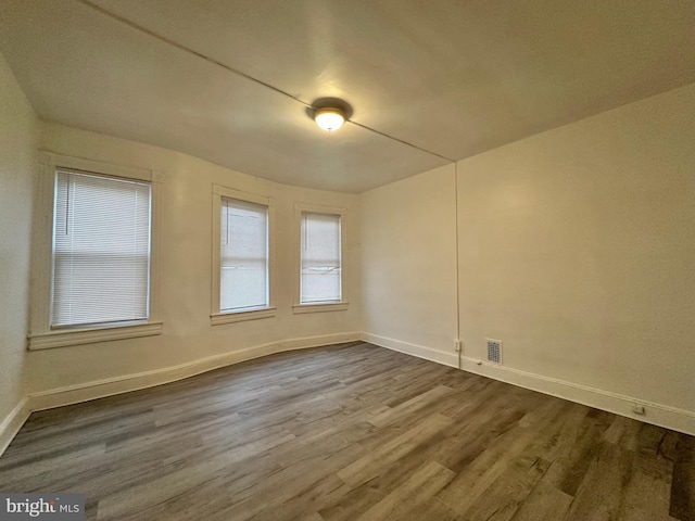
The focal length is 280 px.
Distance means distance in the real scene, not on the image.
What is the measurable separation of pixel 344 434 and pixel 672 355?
2.55 metres

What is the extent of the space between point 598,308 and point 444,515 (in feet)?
7.21

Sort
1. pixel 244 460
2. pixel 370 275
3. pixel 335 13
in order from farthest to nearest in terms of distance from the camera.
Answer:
1. pixel 370 275
2. pixel 244 460
3. pixel 335 13

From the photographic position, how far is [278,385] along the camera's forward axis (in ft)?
9.59

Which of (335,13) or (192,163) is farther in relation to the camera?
(192,163)

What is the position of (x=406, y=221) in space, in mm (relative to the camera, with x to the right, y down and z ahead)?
(882, -575, 4129)

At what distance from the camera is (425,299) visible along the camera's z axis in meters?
3.86

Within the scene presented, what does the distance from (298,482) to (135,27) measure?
273 centimetres

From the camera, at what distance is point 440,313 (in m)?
3.67

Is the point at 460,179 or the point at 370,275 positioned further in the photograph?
the point at 370,275

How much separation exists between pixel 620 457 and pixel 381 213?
11.9ft

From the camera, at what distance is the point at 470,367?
10.8ft

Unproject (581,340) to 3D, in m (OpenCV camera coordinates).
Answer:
(2.13, 0.73, 2.52)

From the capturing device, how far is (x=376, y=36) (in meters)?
1.60

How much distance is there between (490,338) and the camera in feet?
10.3

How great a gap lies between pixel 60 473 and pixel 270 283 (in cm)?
269

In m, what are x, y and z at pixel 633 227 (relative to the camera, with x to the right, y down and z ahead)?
(2.35, -0.27, 2.27)

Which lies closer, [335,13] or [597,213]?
[335,13]

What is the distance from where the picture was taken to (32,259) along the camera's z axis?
7.88ft

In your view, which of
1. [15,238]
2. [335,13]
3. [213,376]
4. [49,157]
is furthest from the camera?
[213,376]

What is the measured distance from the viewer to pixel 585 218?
8.25 feet

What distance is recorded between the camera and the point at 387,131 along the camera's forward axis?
275cm

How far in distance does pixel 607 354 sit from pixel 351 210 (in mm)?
3729
